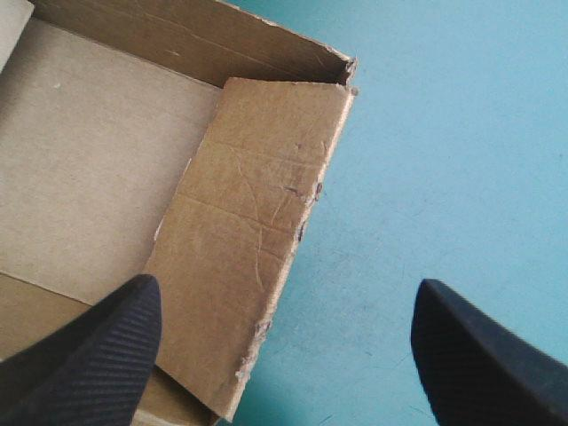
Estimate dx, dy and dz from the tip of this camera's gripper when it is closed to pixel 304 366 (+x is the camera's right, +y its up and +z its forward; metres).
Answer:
(0.014, -0.095, 0.199)

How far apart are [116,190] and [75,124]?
54 mm

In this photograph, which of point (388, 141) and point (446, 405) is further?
point (388, 141)

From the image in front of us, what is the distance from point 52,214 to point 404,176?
25.7 cm

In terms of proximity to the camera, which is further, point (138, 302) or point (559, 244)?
point (559, 244)

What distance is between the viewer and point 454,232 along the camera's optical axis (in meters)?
0.343

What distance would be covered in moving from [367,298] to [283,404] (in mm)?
97

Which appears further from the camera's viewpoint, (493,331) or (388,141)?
(388,141)

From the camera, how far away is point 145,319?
0.109 meters

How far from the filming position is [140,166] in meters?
0.311

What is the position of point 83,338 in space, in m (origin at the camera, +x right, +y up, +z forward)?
(-0.038, -0.028, 0.084)

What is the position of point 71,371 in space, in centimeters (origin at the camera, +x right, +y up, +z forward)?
(-3.5, -3.0, 7.4)

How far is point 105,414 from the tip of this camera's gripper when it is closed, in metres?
0.051

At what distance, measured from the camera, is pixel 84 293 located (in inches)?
11.70

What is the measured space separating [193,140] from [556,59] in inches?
12.02

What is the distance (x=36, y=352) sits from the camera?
7.9cm

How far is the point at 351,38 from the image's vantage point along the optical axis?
1.159 feet

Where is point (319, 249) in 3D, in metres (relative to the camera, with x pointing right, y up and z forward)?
(0.028, -0.044, 0.332)

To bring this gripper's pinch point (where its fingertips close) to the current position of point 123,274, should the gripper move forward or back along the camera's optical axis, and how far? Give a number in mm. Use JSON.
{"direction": "forward", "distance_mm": 180}

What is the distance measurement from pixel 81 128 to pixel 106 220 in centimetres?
6.7

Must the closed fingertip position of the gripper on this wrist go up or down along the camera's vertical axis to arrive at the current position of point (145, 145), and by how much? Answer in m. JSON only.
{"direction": "up", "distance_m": 0.065}

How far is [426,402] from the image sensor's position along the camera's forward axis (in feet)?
1.073

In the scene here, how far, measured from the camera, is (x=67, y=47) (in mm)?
315

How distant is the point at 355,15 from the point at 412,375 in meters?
0.283

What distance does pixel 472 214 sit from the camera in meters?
0.346
